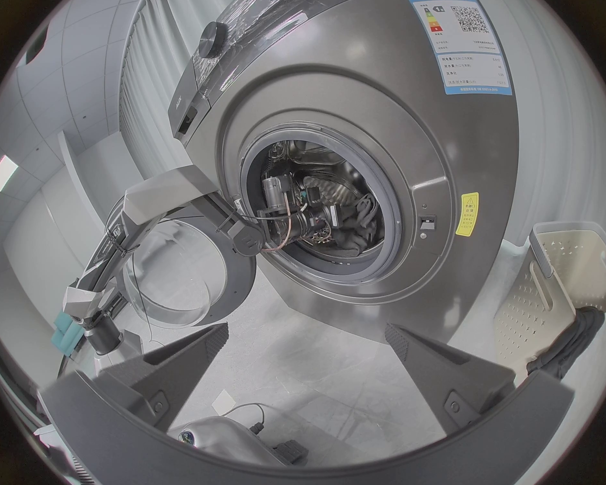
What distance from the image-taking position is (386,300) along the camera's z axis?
0.309 m

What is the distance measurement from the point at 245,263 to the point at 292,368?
0.413 metres

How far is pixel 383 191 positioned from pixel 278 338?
0.669 meters

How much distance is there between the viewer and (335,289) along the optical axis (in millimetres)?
393

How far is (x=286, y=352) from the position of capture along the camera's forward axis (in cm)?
56.7

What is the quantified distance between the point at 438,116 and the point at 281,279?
1.719ft

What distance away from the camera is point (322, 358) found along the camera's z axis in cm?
50.5

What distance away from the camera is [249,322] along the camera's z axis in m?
0.744

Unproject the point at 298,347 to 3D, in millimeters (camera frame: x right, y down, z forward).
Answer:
(-18, 397, 571)

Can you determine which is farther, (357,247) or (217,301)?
(217,301)

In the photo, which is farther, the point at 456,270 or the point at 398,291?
the point at 398,291

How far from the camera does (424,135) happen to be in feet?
0.391

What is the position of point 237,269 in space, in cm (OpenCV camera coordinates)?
(-18.1, 7.5, 43.9)

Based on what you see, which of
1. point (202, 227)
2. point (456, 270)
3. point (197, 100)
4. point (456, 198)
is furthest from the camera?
point (202, 227)

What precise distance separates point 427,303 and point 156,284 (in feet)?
2.158

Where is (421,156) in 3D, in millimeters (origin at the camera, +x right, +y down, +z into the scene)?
(119, -86, 134)

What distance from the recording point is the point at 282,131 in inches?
7.82

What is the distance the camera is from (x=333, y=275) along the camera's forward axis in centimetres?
36.9

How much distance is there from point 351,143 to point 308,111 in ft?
0.216

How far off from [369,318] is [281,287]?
316 millimetres

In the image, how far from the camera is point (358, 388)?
386mm

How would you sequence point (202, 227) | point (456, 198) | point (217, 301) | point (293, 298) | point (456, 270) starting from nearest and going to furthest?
1. point (456, 198)
2. point (456, 270)
3. point (202, 227)
4. point (217, 301)
5. point (293, 298)
